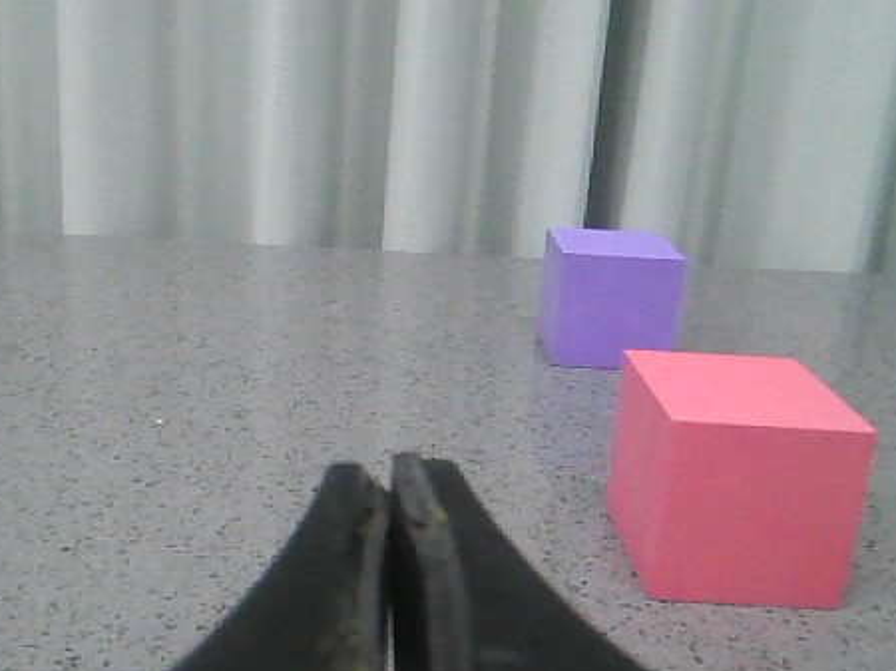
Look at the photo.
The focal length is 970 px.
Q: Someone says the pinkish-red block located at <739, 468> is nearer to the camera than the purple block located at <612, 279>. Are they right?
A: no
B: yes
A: B
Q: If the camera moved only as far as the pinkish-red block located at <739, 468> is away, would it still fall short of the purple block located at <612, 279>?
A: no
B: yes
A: B
